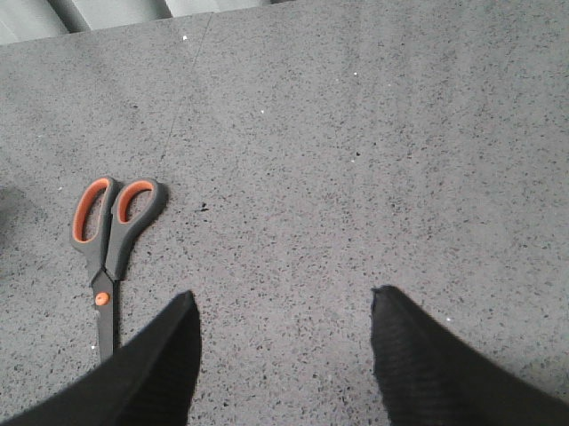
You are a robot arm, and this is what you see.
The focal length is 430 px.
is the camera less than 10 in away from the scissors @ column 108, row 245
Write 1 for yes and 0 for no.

0

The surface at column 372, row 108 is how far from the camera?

15.2 in.

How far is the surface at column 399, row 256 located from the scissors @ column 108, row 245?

8.7 in.

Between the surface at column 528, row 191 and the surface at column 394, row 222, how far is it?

3.7 in.

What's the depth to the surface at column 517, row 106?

13.8 in.

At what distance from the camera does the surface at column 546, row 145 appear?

12.7 in.

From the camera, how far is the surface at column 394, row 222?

12.2 in.

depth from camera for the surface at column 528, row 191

11.9 in.

